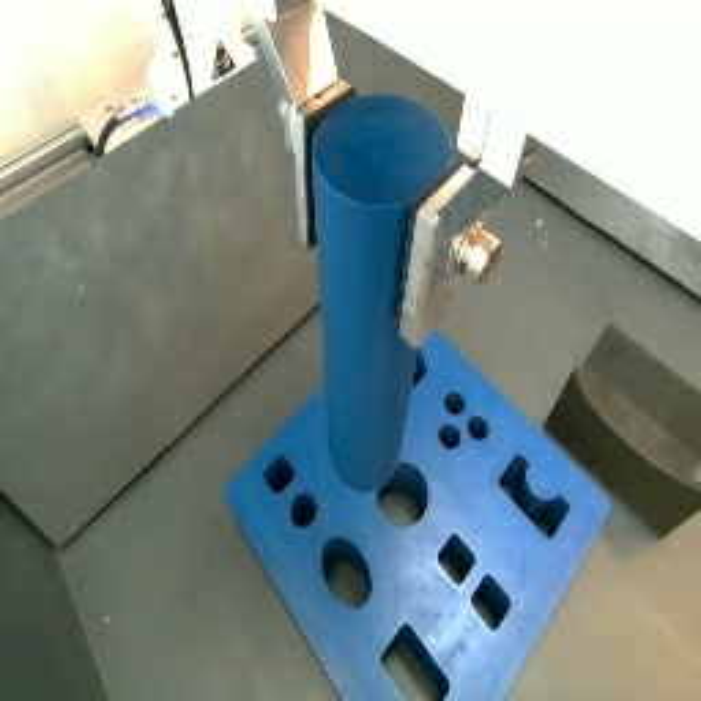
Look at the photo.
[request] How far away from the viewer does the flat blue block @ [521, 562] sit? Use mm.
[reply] 323
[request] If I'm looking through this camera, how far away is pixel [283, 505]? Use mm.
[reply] 352
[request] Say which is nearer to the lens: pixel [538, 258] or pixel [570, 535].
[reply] pixel [570, 535]
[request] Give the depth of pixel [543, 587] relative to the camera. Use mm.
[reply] 314
